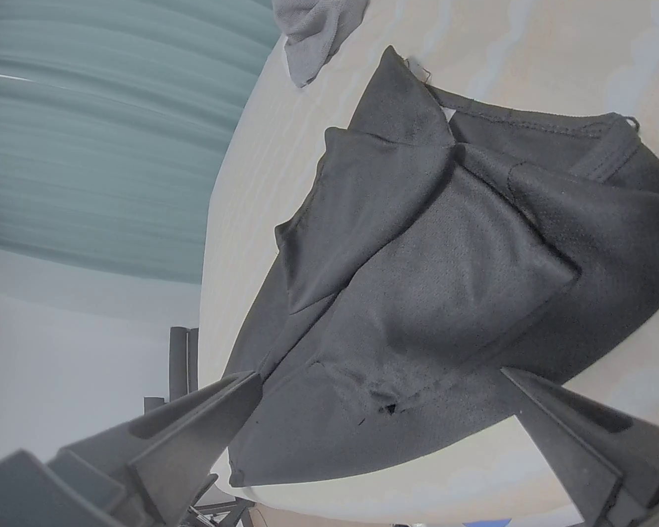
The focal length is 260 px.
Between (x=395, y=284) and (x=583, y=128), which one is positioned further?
(x=395, y=284)

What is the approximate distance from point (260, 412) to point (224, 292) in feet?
1.250

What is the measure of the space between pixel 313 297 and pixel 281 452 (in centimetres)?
17.4

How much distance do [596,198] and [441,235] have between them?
0.067m

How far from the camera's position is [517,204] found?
82mm

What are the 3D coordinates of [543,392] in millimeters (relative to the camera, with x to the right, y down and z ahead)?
(62, 40, 56)

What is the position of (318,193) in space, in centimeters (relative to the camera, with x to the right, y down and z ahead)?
(-1.0, -6.1, 22.3)

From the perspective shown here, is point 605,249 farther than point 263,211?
No

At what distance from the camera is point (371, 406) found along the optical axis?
13.3 cm

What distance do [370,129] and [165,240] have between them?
89.73 inches

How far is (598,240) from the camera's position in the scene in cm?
5.6

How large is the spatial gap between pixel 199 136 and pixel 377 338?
1785 mm

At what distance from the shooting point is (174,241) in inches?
79.51

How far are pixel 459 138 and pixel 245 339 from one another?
35.5 centimetres

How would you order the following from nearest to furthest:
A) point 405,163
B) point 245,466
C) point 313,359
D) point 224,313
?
point 405,163
point 313,359
point 245,466
point 224,313

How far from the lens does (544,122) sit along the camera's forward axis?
0.259 ft

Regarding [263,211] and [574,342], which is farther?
[263,211]

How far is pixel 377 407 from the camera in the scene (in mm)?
129

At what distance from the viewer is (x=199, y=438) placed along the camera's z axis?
61mm

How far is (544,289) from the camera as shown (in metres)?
0.070

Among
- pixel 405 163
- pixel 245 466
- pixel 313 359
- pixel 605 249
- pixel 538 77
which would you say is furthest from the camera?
pixel 245 466

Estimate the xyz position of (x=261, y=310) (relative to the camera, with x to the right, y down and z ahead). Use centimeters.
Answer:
(-8.4, 5.8, 31.6)

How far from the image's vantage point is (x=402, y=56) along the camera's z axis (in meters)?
0.171
